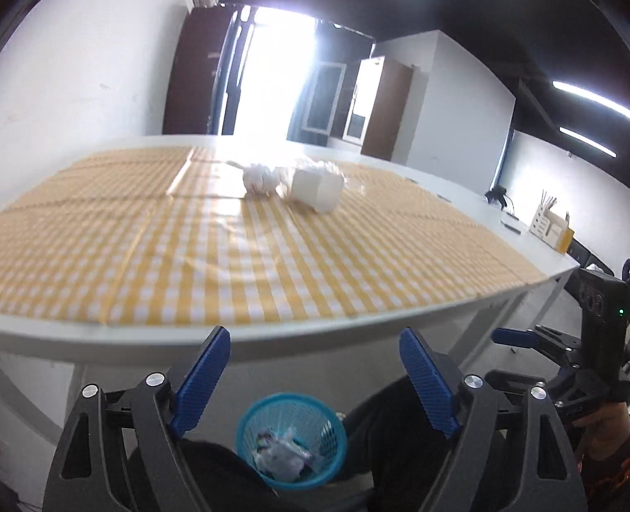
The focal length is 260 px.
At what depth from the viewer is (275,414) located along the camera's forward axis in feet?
2.00

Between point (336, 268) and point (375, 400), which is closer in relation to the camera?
point (336, 268)

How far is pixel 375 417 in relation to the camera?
1.369 ft

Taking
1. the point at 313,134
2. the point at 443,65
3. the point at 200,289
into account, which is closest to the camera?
the point at 200,289

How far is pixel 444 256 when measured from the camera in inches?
14.13

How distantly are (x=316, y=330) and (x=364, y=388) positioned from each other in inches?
35.30

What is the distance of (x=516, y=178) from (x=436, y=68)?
3.30 metres

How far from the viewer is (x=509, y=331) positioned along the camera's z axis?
8.34 inches

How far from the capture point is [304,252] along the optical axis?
0.901 ft

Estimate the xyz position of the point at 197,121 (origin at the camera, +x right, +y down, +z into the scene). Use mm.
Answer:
(-1112, -1291, 1993)

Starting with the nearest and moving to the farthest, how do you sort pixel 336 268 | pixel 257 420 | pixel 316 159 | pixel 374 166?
1. pixel 336 268
2. pixel 257 420
3. pixel 316 159
4. pixel 374 166

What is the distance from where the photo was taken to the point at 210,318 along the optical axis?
0.544 feet

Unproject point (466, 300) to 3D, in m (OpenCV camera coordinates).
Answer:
(0.183, 0.053, 0.265)

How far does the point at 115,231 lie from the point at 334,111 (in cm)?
334.1

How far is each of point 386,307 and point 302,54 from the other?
3.92m

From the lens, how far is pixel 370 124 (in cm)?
238.3

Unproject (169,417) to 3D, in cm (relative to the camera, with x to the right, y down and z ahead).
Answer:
(-5.0, 5.5, 6.4)

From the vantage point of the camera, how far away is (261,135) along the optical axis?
3.40 metres

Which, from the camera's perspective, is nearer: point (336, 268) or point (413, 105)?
point (336, 268)

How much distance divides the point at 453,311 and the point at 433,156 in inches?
109.59

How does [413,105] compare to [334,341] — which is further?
[413,105]

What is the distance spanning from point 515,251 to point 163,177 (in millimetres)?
844

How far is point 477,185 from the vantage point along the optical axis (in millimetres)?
2924
